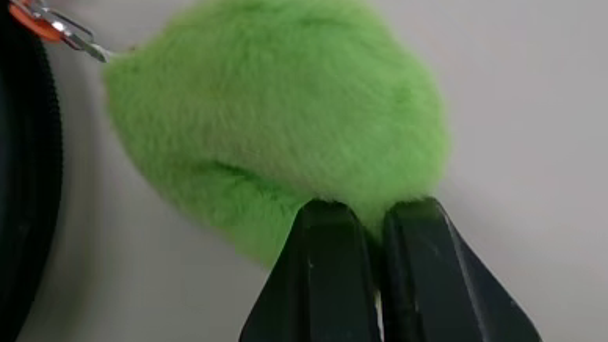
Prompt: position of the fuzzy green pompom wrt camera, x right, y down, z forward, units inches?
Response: [-0.2, -0.3, 3.4]

